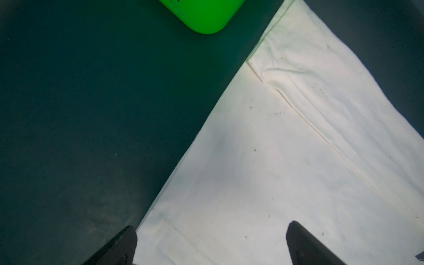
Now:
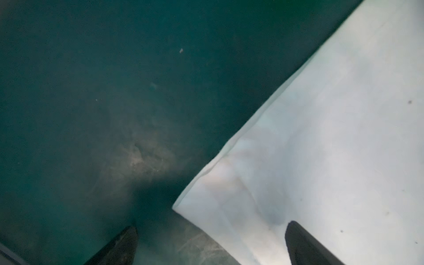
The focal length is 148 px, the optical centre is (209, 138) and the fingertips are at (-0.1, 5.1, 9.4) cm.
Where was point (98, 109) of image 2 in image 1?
[61, 202]
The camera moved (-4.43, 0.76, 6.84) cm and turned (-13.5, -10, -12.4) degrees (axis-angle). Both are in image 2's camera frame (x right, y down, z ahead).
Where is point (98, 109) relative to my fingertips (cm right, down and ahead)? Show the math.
Same point in image 1: (61, 202)
Lens distortion: small, but non-square pixels can throw off triangulation
Depth ≈ 8.3 cm
Right of the camera = (x - centre x) × depth / focal length = (98 - 209) × 8.3 / 148 = -6.2 cm
Down from the camera = (y - centre y) × depth / focal length = (109 - 138) × 8.3 / 148 = -1.6 cm
Offset = (right, down, depth) - fingertips = (-6.2, -1.6, 8.3) - (-0.1, 5.1, 9.4) = (-6.1, -6.7, -1.1) cm
Is that point where the fingertips would close? no
